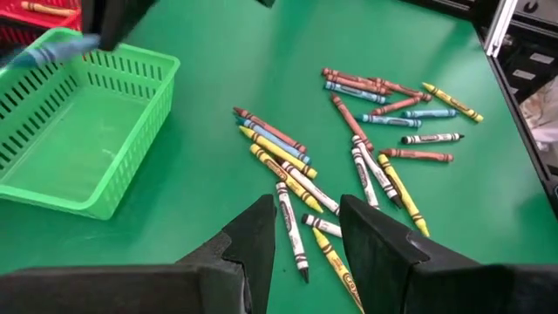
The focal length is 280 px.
(1) i need the depth for the surface at (288, 60)
Solution: 37.3 cm
(2) Guess how far the surface at (432, 102) is from the lens.
Solution: 38.2 cm
(3) Determine the distance from the surface at (288, 60) to the surface at (432, 102).
Solution: 20.3 cm
(4) Distance of the surface at (113, 86) relative to the surface at (184, 241)?
Solution: 17.4 cm
(5) How far off is the surface at (500, 115) from whoever took this picture?
Solution: 39.5 cm
(6) How far does the surface at (132, 62) lie from the point of view of this shot?
Solution: 25.9 cm
